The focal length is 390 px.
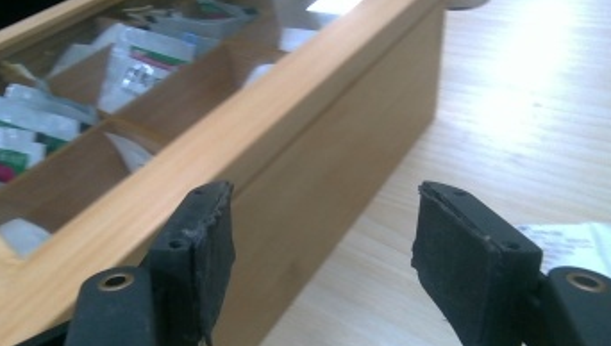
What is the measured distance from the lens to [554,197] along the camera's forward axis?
0.624 feet

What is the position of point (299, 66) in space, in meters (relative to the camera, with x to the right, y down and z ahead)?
(-0.002, -0.038, 0.140)

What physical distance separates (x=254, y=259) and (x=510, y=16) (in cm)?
31.0

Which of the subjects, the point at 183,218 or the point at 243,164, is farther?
the point at 243,164

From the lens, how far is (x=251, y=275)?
0.443ft

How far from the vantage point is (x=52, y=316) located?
80 millimetres

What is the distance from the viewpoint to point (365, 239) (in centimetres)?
18.7

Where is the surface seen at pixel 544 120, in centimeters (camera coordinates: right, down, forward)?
(13.7, -3.0, 23.0)

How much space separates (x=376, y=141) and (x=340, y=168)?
0.031 m

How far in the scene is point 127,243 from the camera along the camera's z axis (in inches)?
3.61

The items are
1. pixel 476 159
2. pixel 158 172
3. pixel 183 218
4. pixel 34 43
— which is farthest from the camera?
pixel 34 43

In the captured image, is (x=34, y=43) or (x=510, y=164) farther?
(x=34, y=43)

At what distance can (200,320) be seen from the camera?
6.9cm

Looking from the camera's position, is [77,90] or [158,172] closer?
[158,172]

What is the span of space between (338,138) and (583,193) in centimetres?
12.7

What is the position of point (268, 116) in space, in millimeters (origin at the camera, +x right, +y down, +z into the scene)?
(-12, -17, 121)

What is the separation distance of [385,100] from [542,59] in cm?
16.7

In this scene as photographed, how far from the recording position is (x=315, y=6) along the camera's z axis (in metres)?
0.216

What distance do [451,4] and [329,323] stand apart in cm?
31.8

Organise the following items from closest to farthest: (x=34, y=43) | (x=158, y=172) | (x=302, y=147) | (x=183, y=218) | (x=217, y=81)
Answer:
(x=183, y=218), (x=158, y=172), (x=302, y=147), (x=217, y=81), (x=34, y=43)

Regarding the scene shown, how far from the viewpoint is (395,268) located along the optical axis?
0.174m

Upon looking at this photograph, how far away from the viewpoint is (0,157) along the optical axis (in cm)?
16.0

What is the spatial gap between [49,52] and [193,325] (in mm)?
248
